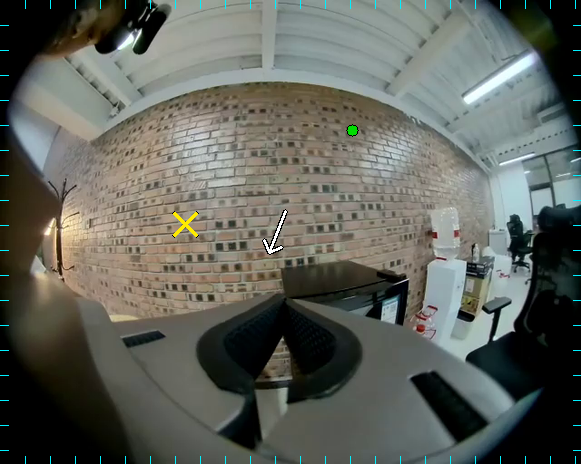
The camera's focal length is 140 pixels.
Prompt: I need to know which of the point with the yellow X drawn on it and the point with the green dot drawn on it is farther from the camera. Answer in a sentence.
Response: Of the point with the yellow X drawn on it and the point with the green dot drawn on it, the more distant from the viewpoint is the point with the green dot drawn on it.

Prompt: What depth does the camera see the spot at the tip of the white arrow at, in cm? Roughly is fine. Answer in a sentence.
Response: From the viewpoint of this photo, the spot at the tip of the white arrow is 75 cm away.

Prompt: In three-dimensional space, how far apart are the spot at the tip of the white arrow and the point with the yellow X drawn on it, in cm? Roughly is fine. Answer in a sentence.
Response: The straight-line distance between the spot at the tip of the white arrow and the point with the yellow X drawn on it is 52 cm.

